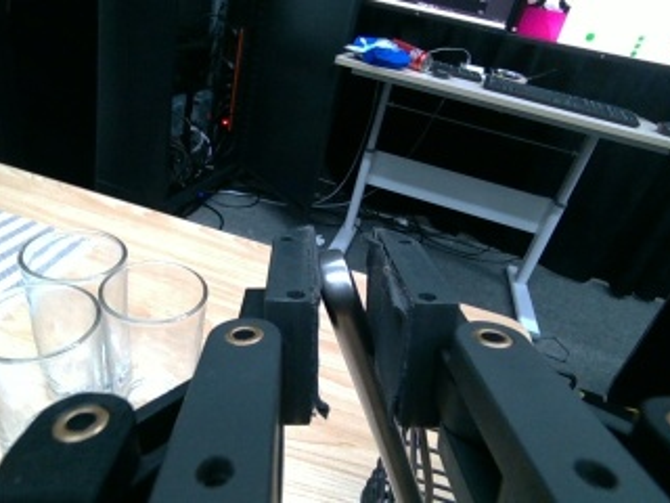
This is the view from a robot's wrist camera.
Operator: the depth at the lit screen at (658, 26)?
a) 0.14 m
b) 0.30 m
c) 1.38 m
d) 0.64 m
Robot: c) 1.38 m
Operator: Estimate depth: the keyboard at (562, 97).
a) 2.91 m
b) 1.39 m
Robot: b) 1.39 m
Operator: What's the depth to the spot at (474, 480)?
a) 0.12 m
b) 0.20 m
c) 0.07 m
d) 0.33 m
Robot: c) 0.07 m
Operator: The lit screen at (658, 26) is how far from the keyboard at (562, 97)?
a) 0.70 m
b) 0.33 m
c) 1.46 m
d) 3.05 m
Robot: b) 0.33 m
